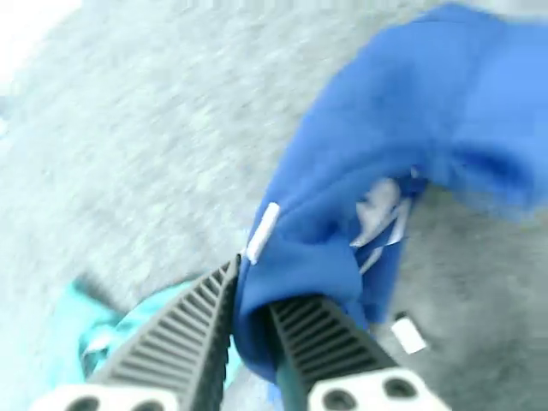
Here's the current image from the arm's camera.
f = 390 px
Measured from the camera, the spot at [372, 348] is 0.088 m away.
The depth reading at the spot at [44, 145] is 0.401 m.
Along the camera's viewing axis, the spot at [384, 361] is 0.084 m out.
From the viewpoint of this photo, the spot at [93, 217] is 0.366 m away.
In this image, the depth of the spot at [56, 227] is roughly 0.380 m.
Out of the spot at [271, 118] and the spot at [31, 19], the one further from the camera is the spot at [31, 19].
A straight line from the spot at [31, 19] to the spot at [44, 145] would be 0.132 m long.
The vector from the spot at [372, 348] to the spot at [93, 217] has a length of 0.337 m.
